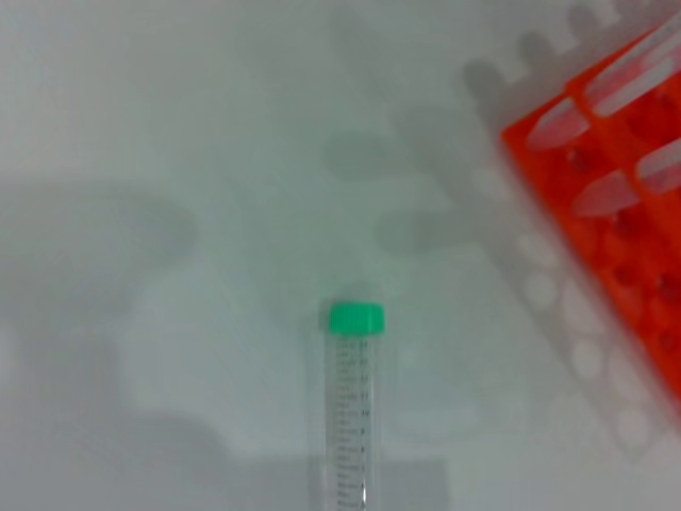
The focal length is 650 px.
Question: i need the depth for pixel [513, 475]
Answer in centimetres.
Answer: around 27.3 cm

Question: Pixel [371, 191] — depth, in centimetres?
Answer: around 27.8 cm

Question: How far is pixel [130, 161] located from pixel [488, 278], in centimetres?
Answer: around 15.8 cm

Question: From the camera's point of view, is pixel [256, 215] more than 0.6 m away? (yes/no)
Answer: no

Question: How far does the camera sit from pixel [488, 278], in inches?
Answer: around 11.3 in

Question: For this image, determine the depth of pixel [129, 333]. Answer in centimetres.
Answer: around 23.6 cm

